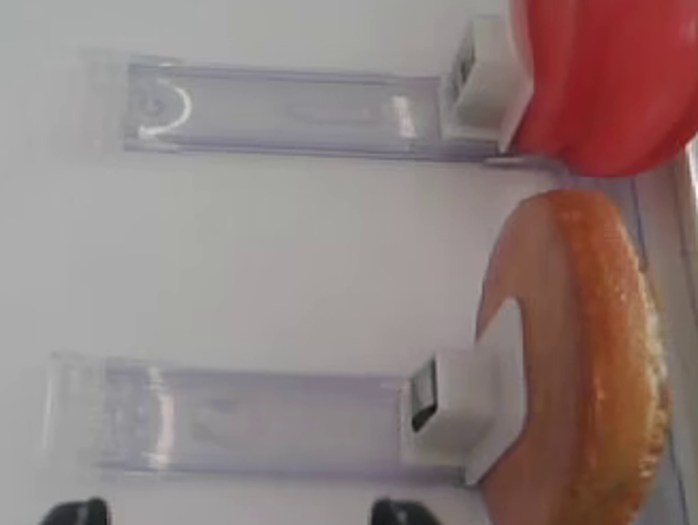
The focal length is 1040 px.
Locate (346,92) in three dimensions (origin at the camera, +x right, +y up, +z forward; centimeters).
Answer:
(-0.1, 6.0, 37.4)

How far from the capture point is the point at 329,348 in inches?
12.95

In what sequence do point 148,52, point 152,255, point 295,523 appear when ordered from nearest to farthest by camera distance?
point 295,523 < point 152,255 < point 148,52

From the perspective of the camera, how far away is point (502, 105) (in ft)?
1.158

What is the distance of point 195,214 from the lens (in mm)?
344

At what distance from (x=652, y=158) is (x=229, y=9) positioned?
157 mm

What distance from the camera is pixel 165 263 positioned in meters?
0.334

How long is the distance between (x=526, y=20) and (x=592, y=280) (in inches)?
5.06

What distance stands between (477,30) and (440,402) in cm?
12.8

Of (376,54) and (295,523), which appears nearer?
(295,523)

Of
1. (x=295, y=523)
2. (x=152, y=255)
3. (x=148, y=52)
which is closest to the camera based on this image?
(x=295, y=523)

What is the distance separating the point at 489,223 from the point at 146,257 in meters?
0.116

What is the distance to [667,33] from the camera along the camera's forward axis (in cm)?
31.5

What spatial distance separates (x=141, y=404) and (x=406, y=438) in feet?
0.263

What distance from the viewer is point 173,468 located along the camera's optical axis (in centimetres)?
30.4

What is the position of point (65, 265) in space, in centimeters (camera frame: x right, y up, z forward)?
(-9.1, -0.1, 32.8)

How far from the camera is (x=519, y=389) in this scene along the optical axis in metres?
0.267

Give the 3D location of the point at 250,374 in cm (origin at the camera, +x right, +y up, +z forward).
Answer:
(-3.0, -3.5, 32.1)

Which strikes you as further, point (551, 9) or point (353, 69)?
point (353, 69)

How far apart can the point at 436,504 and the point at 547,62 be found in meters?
0.137

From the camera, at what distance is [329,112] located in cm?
37.0

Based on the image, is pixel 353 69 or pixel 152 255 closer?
pixel 152 255

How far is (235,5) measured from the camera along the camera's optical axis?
38.5 cm
